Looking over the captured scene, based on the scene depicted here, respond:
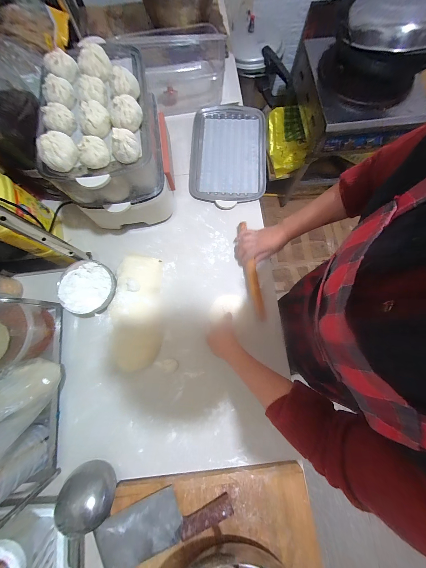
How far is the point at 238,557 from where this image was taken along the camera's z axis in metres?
0.363

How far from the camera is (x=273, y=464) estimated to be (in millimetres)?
454

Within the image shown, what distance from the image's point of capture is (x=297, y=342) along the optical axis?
55.9 cm

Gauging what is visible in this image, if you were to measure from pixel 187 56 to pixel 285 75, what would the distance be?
0.528 metres

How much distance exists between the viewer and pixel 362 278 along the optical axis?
0.195 meters

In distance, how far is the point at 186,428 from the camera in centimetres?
46.8

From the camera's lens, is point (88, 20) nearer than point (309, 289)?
No

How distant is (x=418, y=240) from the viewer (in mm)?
168

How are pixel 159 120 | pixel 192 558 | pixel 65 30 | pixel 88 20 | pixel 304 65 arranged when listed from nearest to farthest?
pixel 192 558 < pixel 159 120 < pixel 65 30 < pixel 88 20 < pixel 304 65

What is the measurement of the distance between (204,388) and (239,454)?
16.9cm

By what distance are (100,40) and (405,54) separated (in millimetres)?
1035

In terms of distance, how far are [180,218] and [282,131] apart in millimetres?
1192

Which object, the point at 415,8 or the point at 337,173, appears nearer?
the point at 415,8

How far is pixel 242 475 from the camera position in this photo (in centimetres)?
44.8

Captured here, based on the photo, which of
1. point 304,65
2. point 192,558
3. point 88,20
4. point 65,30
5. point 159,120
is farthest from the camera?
point 304,65

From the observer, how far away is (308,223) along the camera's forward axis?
1.491ft

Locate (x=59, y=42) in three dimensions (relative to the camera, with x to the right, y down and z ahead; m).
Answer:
(-0.469, -0.735, 0.598)

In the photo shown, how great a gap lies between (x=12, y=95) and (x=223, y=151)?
1.707 feet

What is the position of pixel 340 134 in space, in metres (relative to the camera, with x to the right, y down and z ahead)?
(0.607, -0.710, 0.931)

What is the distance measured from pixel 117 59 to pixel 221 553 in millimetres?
1100

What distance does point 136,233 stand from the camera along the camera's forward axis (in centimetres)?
59.4

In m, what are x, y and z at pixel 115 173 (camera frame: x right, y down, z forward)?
(-0.198, -0.224, 0.398)

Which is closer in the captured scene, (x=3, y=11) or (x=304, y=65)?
(x=3, y=11)
